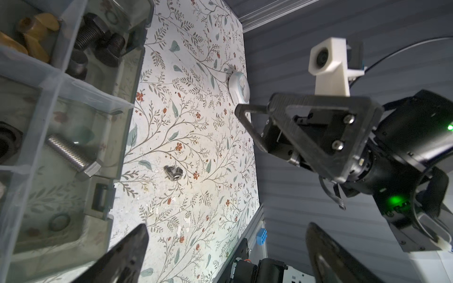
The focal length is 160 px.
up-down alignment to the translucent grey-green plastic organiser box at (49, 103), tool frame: Up by 6 cm
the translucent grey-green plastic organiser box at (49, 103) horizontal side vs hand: Left
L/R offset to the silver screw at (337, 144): Right by 9 cm
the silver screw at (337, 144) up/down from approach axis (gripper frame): Up by 3 cm
